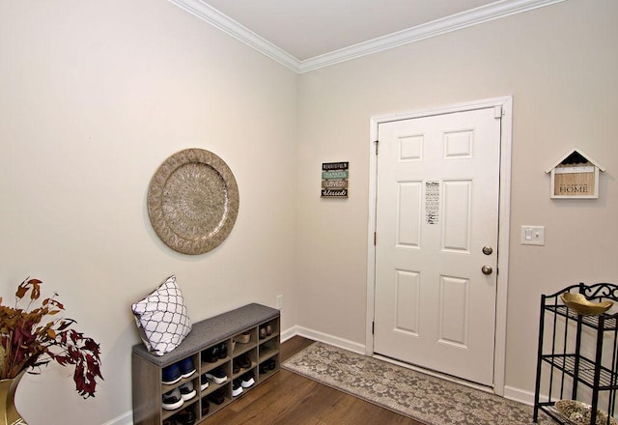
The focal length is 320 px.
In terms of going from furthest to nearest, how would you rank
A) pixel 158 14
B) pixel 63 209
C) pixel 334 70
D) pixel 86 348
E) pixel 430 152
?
1. pixel 334 70
2. pixel 430 152
3. pixel 158 14
4. pixel 63 209
5. pixel 86 348

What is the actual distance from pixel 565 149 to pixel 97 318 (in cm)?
297

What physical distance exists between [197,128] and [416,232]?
1.84 metres

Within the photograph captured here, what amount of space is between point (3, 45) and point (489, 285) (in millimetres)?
3063

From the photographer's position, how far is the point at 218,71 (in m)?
2.43

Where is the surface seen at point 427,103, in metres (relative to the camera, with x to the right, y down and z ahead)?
(0.92, -0.85, 2.51)

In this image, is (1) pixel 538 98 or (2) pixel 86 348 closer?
(2) pixel 86 348

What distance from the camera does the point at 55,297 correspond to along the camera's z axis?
1628 millimetres

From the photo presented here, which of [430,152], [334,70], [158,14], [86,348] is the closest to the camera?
[86,348]

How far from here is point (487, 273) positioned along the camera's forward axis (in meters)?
2.28

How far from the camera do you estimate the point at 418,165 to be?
100 inches

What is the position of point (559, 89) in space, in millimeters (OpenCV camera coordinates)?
(1592, -782, 2045)

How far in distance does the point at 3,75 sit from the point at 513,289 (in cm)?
311

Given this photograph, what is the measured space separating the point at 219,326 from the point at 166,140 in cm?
131

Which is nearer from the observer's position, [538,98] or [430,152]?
[538,98]

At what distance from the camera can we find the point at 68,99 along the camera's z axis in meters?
1.66

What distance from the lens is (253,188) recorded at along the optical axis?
9.09 ft

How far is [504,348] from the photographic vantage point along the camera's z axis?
2238 millimetres

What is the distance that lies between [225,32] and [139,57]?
778 mm

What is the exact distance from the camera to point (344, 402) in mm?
2207

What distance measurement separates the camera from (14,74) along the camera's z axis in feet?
4.88

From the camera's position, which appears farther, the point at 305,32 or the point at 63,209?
the point at 305,32

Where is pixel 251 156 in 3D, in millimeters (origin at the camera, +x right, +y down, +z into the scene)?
(-488, -472, 2734)
